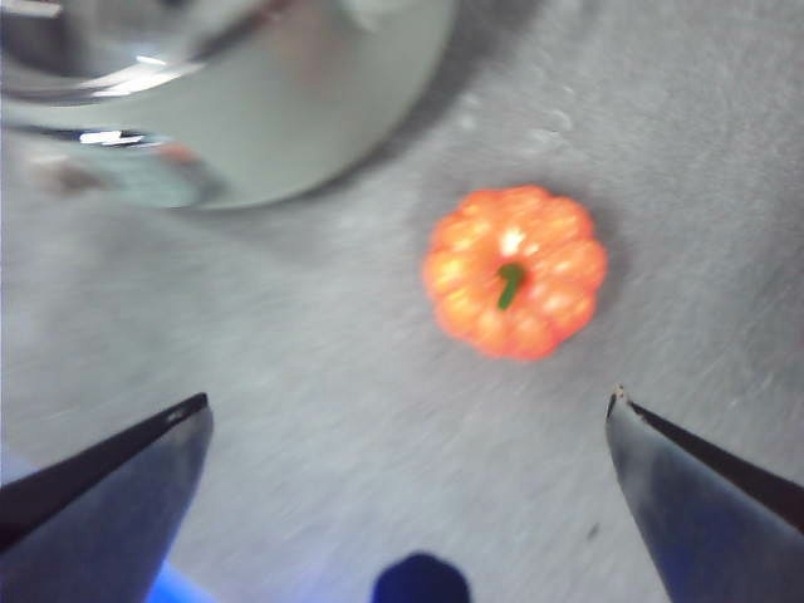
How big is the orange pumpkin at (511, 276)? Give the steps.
Real span ≈ 7.9 cm
Opposite edges: (488, 353), (539, 187)
Span in the image = √((539 − 488)² + (353 − 187)²) = 174 px
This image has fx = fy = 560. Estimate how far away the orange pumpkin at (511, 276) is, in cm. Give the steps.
Distance from the camera = focal length × real span ÷ span in the image = 560 × 7.9 ÷ 174 = 25.4 cm
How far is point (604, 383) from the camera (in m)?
0.280
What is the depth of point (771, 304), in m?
0.271
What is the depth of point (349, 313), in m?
0.313
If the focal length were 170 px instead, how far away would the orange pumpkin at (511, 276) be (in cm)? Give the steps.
Distance from the camera = focal length × real span ÷ span in the image = 170 × 7.9 ÷ 174 = 7.7 cm
